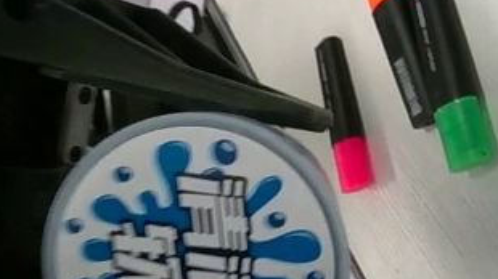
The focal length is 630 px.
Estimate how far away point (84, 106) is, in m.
0.206
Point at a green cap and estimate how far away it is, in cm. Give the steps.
Position in the image: (463, 124)
Endpoints: (456, 100), (474, 167)
Size in the image = √((474 − 456)² + (167 − 100)²) = 69 px
Actual size ≈ 3.4 cm
Distance = focal length × actual size / size in the image = 630 × 3.4 / 69 = 31.0 cm
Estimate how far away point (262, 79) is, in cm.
55.8
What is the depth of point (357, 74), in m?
0.414
